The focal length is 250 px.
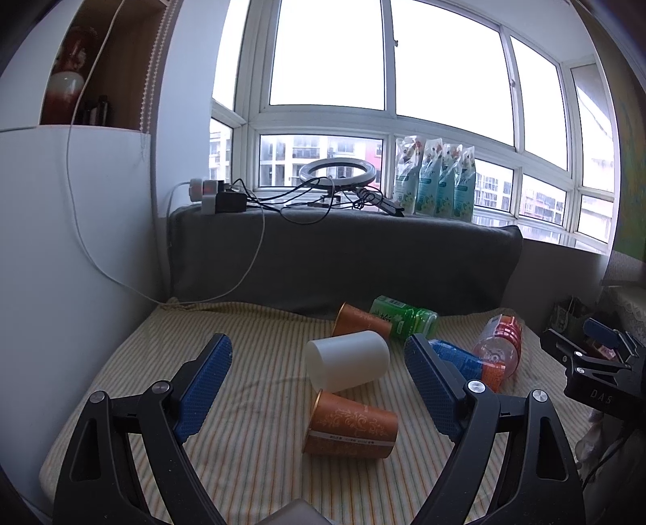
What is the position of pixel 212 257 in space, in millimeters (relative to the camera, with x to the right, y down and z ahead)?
(-222, -25, 487)

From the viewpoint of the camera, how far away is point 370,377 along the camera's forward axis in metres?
0.293

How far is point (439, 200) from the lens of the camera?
63.7 cm

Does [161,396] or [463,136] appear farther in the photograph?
[463,136]

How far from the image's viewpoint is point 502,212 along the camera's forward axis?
1.206m

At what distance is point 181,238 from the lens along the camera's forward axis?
480 mm

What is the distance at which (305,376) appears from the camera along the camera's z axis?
1.080 ft

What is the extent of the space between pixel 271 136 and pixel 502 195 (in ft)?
4.646

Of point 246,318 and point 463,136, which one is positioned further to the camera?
point 463,136

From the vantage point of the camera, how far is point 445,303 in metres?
0.524

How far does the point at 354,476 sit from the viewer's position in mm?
183

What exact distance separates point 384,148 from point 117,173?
3.798 feet

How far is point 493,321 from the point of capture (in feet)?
1.104

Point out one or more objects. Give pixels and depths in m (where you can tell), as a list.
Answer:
- white wall (77, 263)
- striped cloth (250, 408): 0.267 m
- grey padded backrest (343, 259): 0.488 m
- orange paper cup (350, 425): 0.193 m
- white cup (347, 360): 0.279 m
- ring light (338, 173)

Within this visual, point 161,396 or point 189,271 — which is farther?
point 189,271

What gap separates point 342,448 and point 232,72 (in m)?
1.387

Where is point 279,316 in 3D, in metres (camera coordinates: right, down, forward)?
(-0.078, 0.096, 0.491)

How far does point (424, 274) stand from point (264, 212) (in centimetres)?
35.8
